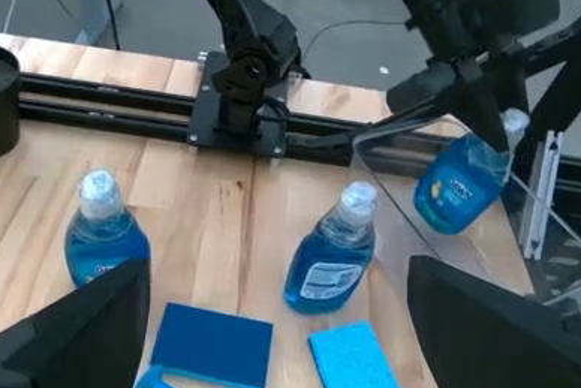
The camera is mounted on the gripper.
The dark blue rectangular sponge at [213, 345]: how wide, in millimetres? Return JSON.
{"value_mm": 62}

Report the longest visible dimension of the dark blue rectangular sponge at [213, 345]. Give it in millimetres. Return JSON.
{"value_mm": 104}

